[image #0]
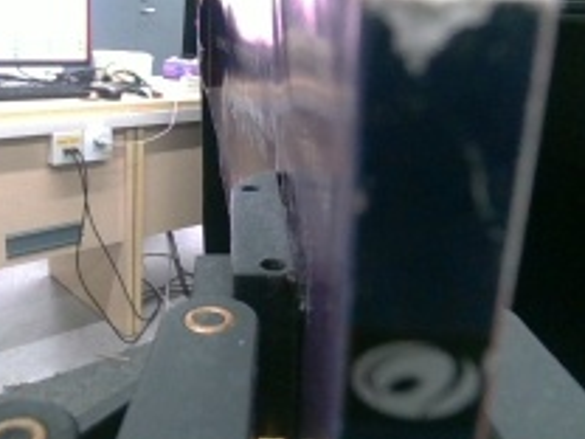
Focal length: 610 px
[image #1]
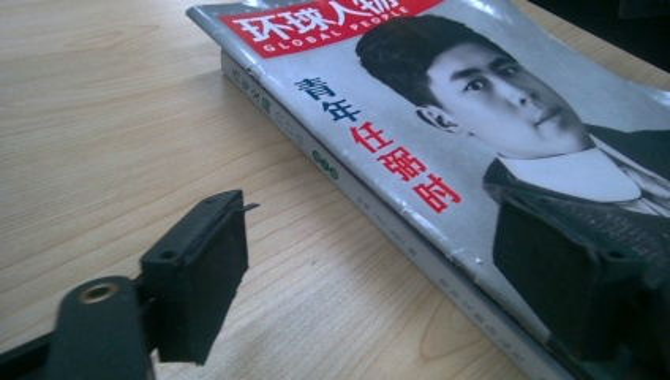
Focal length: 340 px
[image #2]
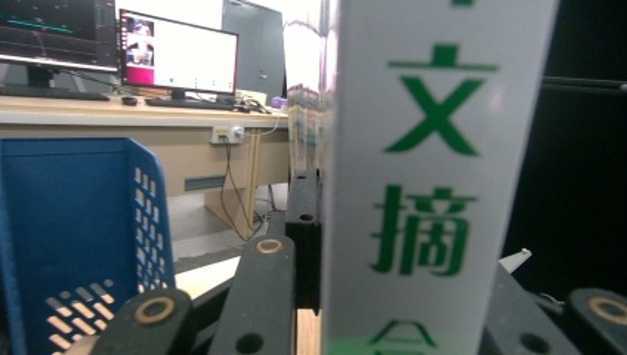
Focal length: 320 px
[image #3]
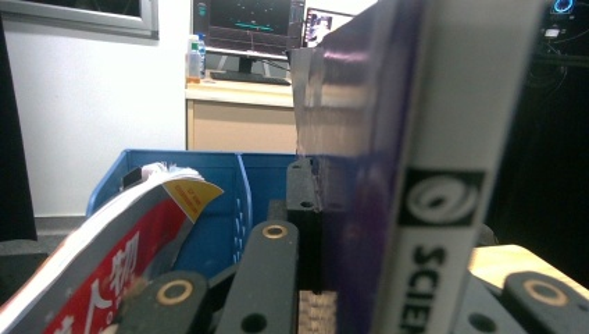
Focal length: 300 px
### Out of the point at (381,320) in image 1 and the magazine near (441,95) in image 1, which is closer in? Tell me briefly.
Looks like the point at (381,320) in image 1.

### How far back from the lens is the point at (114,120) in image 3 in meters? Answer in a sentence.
The depth is 1.31 m.

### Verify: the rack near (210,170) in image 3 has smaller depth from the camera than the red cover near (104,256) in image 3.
no

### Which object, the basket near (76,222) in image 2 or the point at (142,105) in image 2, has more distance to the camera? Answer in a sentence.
The point at (142,105) in image 2 is more distant.

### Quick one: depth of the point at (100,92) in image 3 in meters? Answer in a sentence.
Its depth is about 1.25 m.

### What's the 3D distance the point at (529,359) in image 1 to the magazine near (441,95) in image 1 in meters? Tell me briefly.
Looks like 0.13 m.

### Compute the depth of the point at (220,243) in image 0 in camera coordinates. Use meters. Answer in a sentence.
That's 1.70 m.

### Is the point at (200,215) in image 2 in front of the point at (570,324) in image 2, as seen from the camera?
no

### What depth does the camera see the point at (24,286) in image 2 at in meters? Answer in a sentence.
I'd estimate 0.26 m.

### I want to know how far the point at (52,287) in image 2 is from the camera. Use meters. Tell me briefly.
Approximately 0.27 m.

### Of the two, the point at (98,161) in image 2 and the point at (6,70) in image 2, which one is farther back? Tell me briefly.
The point at (6,70) in image 2, I'd say.

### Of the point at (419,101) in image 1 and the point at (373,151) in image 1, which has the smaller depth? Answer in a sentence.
That's the point at (373,151) in image 1.

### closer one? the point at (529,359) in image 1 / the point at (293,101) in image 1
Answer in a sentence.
It's the point at (529,359) in image 1.

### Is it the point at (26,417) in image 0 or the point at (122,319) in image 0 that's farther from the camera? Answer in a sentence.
I'd go with the point at (122,319) in image 0.

